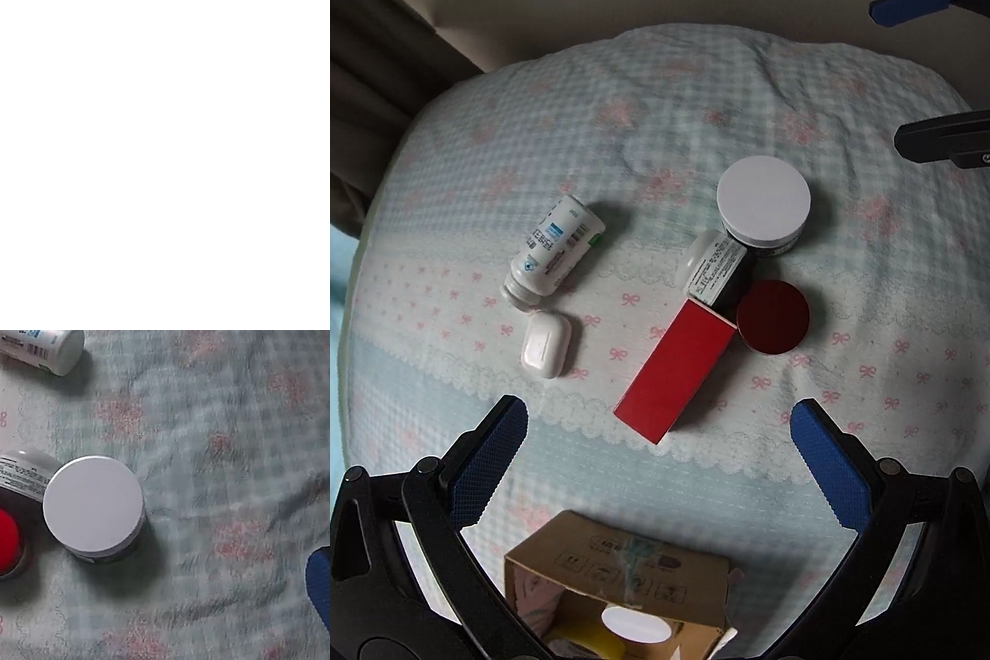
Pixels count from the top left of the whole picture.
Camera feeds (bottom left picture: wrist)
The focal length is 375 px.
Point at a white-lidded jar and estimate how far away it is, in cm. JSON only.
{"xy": [94, 505], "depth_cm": 24.3}
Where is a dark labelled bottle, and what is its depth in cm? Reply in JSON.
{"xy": [21, 475], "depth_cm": 25.7}
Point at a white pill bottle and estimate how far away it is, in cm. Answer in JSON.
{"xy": [33, 338], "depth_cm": 31.0}
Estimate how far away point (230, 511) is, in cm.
29.0
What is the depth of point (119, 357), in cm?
35.0
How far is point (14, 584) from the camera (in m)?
0.265
